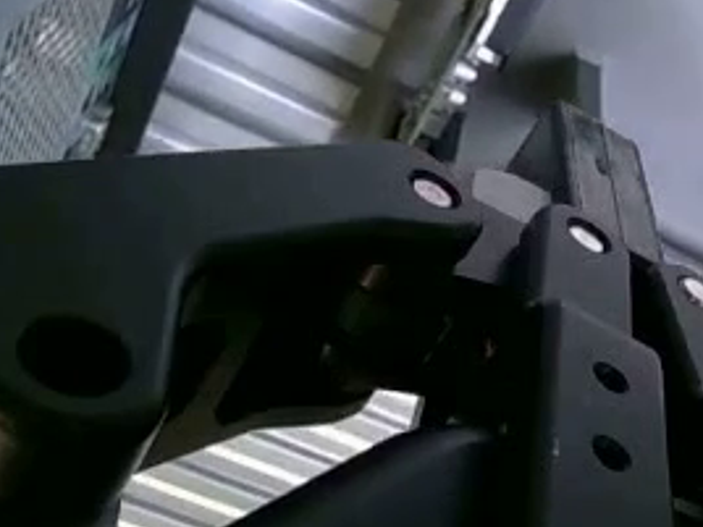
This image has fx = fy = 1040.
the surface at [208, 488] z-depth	54.6 centimetres
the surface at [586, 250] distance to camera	11.3 centimetres
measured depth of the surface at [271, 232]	9.4 centimetres
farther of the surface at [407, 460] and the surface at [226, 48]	the surface at [226, 48]
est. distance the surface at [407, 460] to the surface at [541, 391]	1.2 centimetres
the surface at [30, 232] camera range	8.3 centimetres
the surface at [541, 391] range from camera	8.4 centimetres
